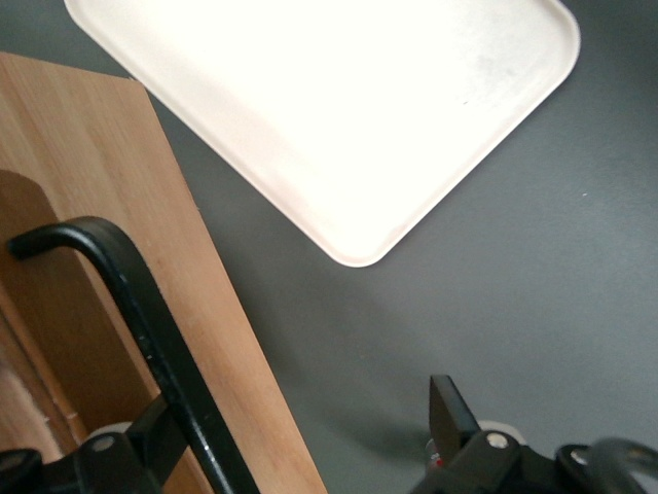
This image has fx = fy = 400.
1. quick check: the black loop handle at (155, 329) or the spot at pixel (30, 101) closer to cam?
black loop handle at (155, 329)
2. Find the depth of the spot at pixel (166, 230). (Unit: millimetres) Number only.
192
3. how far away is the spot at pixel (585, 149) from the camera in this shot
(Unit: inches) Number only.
12.7
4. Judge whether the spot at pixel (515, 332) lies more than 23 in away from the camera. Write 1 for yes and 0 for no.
0
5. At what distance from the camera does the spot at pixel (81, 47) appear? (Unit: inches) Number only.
14.9
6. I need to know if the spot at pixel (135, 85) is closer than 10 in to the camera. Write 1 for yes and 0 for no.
1
